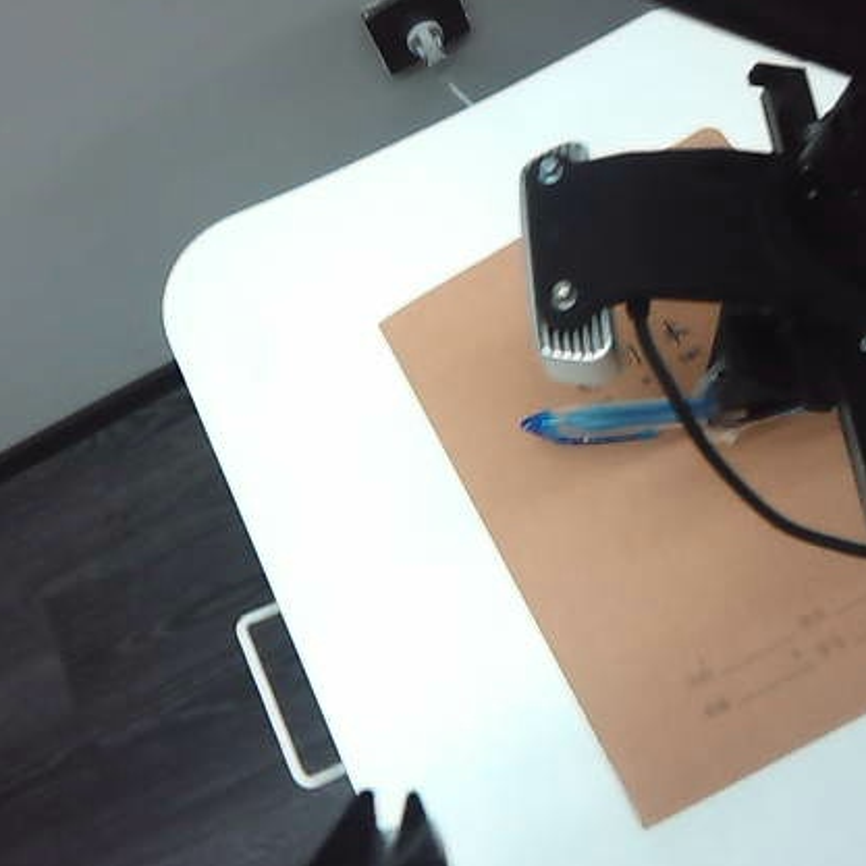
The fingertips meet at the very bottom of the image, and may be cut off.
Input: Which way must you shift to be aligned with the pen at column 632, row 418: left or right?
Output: right
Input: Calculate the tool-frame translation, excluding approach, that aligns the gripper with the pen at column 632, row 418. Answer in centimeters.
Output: right: 6.9 centimetres / down: 9.3 centimetres
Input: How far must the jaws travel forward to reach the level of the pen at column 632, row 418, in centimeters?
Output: 27.4 centimetres
